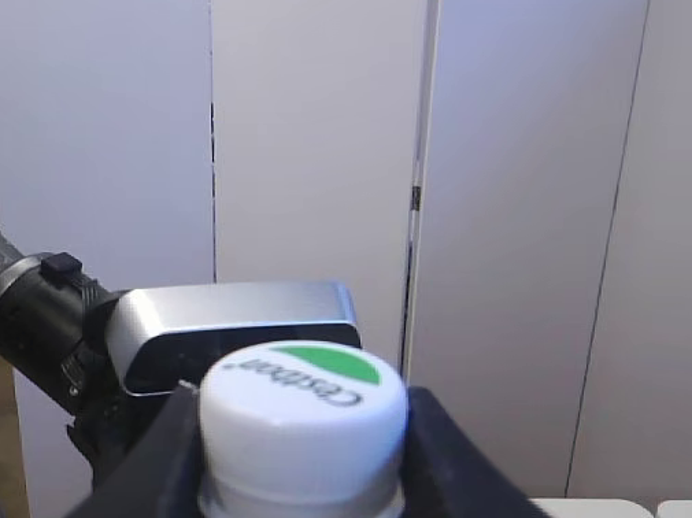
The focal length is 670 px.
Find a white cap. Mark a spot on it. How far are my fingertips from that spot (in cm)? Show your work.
Where the fingertips would meet: pixel (298, 402), depth ≈ 12.1 cm
White cap: pixel (303, 417), depth ≈ 9.4 cm
Forward = object depth - fingertip depth = 9.4 - 12.1 = -2.7 cm
Right of the fingertips ≈ 0.1 cm
Down from the fingertips ≈ -0.4 cm
Total distance = √(forward² + right² + down²) = √((-2.7)² + 0.1² + (-0.4)²) = 2.7 cm
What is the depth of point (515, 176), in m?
1.367
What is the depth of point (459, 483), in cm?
8.3
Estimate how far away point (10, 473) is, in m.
2.329
